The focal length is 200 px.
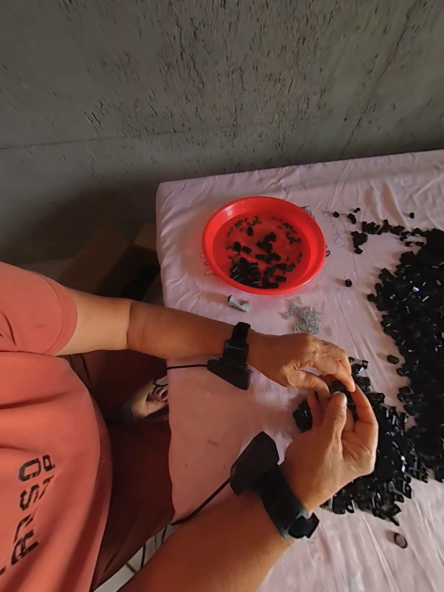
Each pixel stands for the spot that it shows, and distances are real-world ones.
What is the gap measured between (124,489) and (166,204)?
57.7 cm

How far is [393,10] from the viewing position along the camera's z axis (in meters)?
0.476

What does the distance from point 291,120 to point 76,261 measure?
0.888 m

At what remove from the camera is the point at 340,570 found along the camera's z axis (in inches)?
9.88

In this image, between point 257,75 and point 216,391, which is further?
point 257,75

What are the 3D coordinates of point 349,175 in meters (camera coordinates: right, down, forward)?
(0.342, -0.323, 0.542)

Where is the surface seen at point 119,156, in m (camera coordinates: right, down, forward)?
(-0.322, -0.440, 0.637)

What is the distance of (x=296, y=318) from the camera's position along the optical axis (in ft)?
1.270

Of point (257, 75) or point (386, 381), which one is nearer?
point (386, 381)

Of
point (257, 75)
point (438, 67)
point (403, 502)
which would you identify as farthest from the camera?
point (438, 67)

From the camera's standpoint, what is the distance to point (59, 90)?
0.476 meters

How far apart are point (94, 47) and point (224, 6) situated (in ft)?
0.957

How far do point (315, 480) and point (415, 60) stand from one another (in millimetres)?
1030

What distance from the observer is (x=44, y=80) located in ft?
1.508

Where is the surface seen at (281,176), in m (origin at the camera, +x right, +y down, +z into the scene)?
(0.162, -0.323, 0.548)

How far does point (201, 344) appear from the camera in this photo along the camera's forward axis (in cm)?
31.2

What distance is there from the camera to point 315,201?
0.510 metres

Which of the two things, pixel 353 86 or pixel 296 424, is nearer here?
pixel 296 424

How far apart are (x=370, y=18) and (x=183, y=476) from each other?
1025 millimetres

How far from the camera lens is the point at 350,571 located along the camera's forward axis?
251 millimetres

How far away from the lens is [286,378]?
269 millimetres

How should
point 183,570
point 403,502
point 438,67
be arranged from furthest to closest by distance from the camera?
1. point 438,67
2. point 403,502
3. point 183,570

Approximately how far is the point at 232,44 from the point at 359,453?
32.47 inches
